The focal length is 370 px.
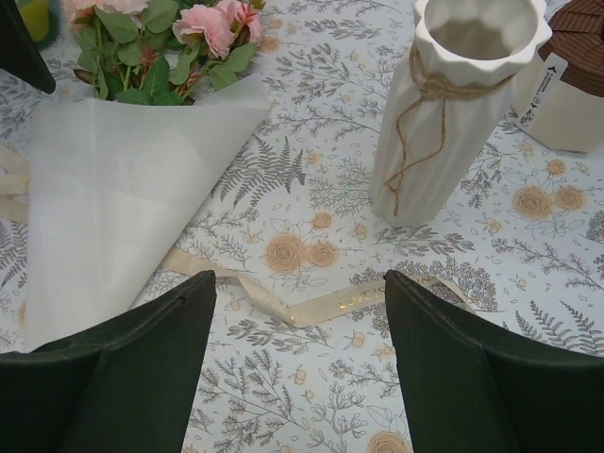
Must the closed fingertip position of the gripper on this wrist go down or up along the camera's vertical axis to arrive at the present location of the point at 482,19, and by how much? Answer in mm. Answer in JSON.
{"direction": "up", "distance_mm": 148}

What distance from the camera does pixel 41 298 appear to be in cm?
37.8

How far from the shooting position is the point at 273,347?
382mm

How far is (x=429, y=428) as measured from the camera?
97mm

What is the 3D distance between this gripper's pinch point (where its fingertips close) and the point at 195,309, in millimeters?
43

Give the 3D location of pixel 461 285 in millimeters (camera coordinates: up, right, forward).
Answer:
(-57, 167, 387)

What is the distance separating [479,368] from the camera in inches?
2.73

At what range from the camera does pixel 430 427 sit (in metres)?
0.097

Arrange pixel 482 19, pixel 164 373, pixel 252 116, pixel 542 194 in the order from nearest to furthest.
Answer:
pixel 164 373 → pixel 482 19 → pixel 542 194 → pixel 252 116

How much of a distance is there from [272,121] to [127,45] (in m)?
0.212

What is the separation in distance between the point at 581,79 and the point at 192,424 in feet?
1.633

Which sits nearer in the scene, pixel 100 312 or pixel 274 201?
pixel 100 312

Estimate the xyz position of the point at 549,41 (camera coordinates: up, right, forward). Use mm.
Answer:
(180, 234, 347)

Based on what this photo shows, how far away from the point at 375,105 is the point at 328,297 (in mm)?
249

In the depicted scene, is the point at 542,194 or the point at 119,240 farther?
the point at 542,194

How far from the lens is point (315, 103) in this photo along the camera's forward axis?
0.474 meters

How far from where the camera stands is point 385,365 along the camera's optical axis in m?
0.368

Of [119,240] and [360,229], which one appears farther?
[360,229]

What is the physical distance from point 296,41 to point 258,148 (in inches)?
6.88

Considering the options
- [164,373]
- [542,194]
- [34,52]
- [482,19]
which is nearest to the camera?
[164,373]

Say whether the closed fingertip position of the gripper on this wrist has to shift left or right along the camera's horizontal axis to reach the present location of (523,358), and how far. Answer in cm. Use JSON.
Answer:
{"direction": "right", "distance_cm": 3.8}

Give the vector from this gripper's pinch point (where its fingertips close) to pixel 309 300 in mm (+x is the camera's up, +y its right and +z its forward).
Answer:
(-55, 8, 245)

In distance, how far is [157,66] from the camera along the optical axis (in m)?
0.456

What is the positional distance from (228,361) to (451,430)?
0.330 m

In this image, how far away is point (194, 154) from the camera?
41.1 centimetres

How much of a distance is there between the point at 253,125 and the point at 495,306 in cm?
34.7

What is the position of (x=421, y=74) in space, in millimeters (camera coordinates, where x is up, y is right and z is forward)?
(94, 71, 220)
